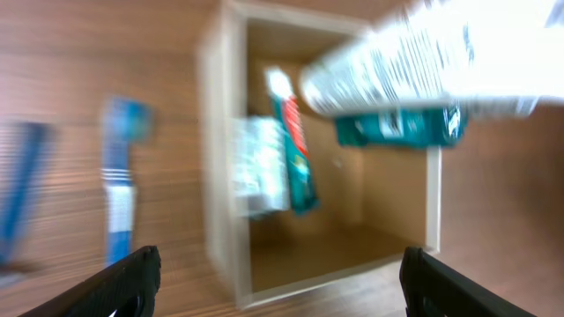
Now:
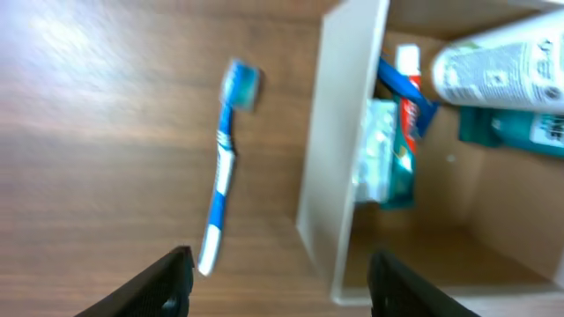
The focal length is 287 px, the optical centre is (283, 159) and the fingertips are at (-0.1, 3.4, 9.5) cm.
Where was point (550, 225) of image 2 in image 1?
[414, 201]
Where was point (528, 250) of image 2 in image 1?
[406, 225]
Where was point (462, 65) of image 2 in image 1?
[319, 82]
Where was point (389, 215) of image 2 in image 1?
[300, 220]
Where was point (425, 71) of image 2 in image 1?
[296, 91]
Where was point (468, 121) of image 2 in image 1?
[342, 130]
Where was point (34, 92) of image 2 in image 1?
out of view
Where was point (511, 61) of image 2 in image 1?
[347, 74]
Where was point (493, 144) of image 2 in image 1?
[361, 144]
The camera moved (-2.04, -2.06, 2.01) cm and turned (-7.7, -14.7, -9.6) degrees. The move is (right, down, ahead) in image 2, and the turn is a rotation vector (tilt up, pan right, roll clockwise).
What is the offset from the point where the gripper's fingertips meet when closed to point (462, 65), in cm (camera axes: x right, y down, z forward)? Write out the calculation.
Same point in image 1: (319, 82)
Lens distortion: small
Corrected for the turn = (319, 82) rotated by (7.7, 14.7, 9.6) degrees = (420, 46)
Parallax in x = 420 - 462 = -42 px
Pixels from centre = 420 - 283 = 137 px
Depth = (focal length × move right - pixels from centre × move ahead) / parallax = (287 × (-2.04) - 137 × 2.01) / (-42) = (-585.48 - 275.37) / (-42) = -860.85 / (-42) = 20.5 cm
Right of the camera ≈ 13.0 cm
Down from the camera ≈ -6.8 cm
From the fingertips = (right, down, depth) - fingertips = (13.0, -6.8, 20.5) - (-0.1, 3.4, 9.5) = (13.1, -10.2, 11.0) cm
Would closing now pinch that exact spot? no
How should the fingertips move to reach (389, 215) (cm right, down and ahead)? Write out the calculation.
Same point in image 1: (300, 220)
Lens distortion: small
Corrected for the turn = (300, 220) rotated by (7.7, 14.7, 9.6) degrees = (368, 191)
Parallax in y = 191 - 215 = -24 px
Pixels from centre = 191 - 159 = 32 px
Depth = (focal length × move down - pixels from centre × move ahead) / parallax = (287 × (-2.06) - 32 × 2.01) / (-24) = (-591.22 - 64.32) / (-24) = -655.54 / (-24) = 27.3 cm
Right of the camera = (x - centre x) × depth / focal length = (389 - 283) × 27.3 / 287 = 10.1 cm
Down from the camera = (y - centre y) × depth / focal length = (215 - 159) × 27.3 / 287 = 5.3 cm
From the fingertips = (right, down, depth) - fingertips = (10.1, 5.3, 27.3) - (-0.1, 3.4, 9.5) = (10.2, 1.9, 17.8) cm
Would closing now pinch that exact spot? no
